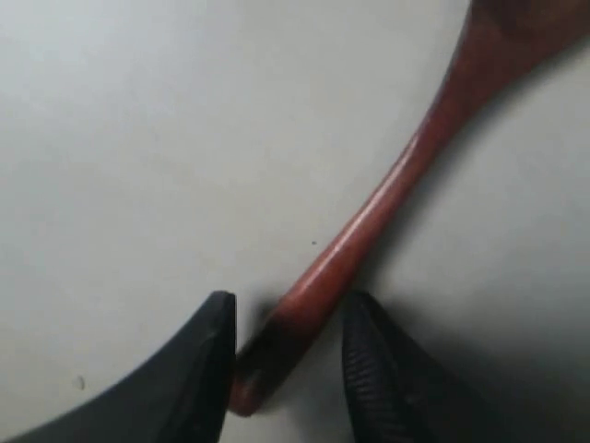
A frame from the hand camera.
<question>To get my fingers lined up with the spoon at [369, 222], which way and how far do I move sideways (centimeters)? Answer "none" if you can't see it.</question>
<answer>Probably 2.0 cm to the right.</answer>
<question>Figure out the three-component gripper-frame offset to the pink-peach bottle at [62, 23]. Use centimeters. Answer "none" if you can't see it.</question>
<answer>none</answer>
